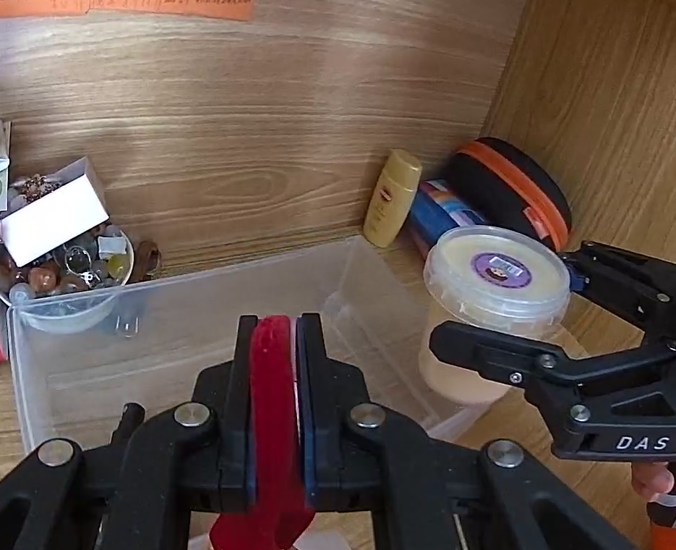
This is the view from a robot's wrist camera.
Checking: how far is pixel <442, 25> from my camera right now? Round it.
about 38cm
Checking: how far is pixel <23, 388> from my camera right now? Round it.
about 18cm
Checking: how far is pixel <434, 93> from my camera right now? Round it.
about 44cm
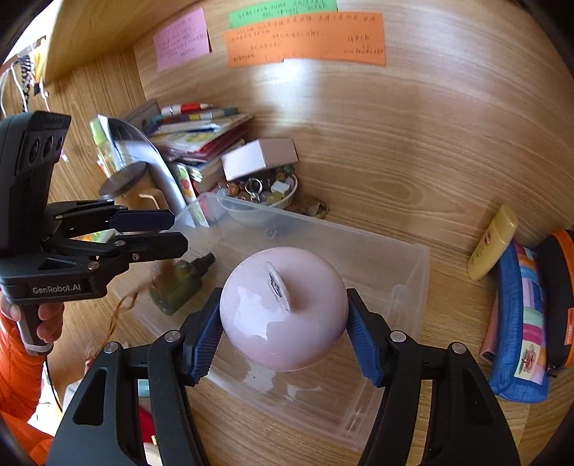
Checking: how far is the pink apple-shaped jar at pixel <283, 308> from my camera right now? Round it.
about 8cm
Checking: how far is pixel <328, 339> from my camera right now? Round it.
about 8cm
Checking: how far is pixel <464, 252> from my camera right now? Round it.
about 24cm
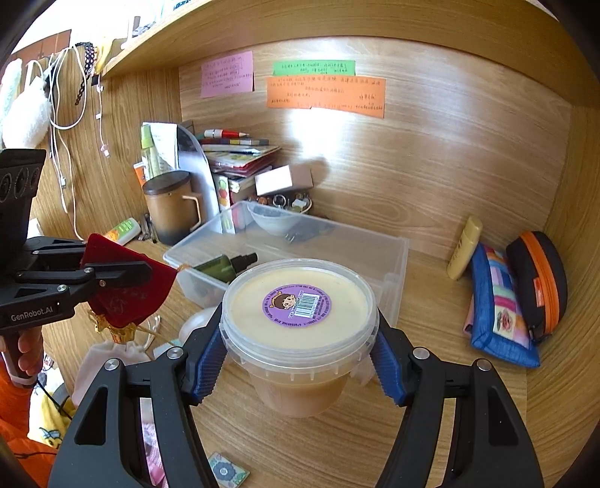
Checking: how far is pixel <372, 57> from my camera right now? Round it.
about 24cm
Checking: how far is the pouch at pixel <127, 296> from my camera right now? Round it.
about 14cm
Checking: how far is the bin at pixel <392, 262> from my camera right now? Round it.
about 29cm
